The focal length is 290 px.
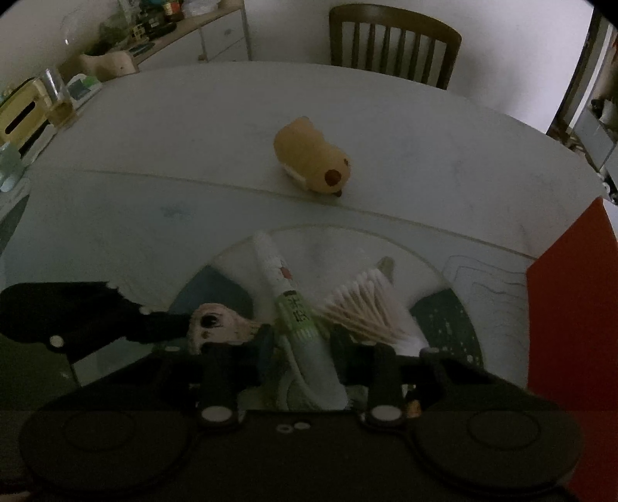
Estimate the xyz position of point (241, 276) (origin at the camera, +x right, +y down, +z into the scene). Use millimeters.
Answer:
(-48, 9, 215)

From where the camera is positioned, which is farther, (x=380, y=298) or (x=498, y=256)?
(x=498, y=256)

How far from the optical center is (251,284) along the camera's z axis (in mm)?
211

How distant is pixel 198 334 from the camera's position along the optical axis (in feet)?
0.52

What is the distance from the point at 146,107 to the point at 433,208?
441mm

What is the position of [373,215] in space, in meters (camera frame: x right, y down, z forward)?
(0.059, -0.042, 0.239)

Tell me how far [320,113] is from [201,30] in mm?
679

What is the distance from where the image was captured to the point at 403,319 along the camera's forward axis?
159 mm

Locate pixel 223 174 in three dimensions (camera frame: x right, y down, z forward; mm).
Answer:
(-81, -90, 270)

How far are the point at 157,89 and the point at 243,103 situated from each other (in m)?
0.21

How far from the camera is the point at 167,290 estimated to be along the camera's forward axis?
0.691ft

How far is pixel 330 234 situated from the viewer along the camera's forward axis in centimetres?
23.0

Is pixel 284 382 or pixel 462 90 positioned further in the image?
pixel 462 90

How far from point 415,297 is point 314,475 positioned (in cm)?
18.1

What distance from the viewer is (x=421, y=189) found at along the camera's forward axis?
253 mm

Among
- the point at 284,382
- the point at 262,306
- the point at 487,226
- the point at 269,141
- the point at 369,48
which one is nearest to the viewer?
the point at 284,382

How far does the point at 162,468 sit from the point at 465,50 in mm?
1180

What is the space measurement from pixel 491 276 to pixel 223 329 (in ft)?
0.69

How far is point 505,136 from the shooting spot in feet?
1.00

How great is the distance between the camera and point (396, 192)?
0.824 ft

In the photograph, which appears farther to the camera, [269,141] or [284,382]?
[269,141]

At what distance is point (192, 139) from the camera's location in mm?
304

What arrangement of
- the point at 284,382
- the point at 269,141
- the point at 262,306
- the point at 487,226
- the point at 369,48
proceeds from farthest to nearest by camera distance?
1. the point at 369,48
2. the point at 269,141
3. the point at 487,226
4. the point at 262,306
5. the point at 284,382
